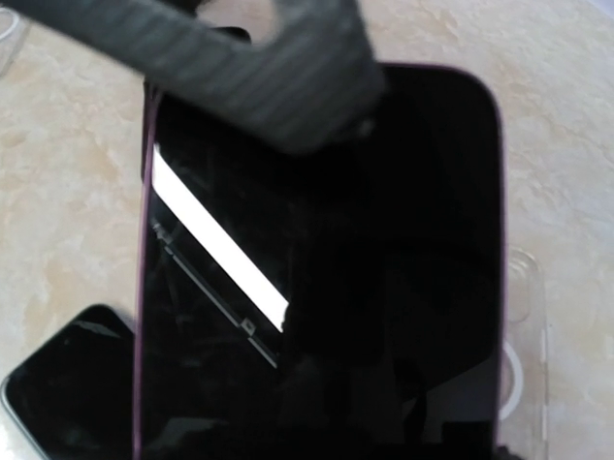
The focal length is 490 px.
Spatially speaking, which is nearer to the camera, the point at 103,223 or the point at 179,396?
the point at 179,396

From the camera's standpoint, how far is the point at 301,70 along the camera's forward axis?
62mm

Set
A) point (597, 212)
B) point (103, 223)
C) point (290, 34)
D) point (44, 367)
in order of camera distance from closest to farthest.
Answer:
point (290, 34) → point (44, 367) → point (103, 223) → point (597, 212)

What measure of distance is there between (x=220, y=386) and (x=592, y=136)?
0.37m

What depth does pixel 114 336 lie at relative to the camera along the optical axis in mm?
224

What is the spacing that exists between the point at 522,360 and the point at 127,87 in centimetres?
30.5

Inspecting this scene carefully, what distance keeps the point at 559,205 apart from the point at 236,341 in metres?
0.29

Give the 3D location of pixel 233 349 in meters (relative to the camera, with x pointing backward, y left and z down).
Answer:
(-0.090, 0.014, 0.022)

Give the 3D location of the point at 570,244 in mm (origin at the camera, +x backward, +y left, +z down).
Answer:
(-293, -168, 9)

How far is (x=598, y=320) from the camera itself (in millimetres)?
265

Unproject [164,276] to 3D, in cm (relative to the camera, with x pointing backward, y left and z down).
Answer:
(-9.2, 2.7, 0.9)

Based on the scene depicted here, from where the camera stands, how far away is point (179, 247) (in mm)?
93

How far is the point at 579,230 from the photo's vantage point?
299mm

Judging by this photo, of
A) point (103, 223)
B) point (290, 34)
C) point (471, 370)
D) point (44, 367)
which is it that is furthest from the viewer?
point (103, 223)

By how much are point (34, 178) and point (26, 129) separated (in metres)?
0.05

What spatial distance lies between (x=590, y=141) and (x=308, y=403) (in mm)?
353

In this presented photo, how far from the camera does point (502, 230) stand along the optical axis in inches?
3.57

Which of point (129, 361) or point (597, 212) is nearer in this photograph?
point (129, 361)

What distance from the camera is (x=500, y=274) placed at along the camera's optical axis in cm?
8.9

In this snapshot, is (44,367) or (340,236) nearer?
(340,236)

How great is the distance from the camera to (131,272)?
25.2cm

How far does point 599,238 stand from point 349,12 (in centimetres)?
30.5

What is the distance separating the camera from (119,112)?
1.027ft
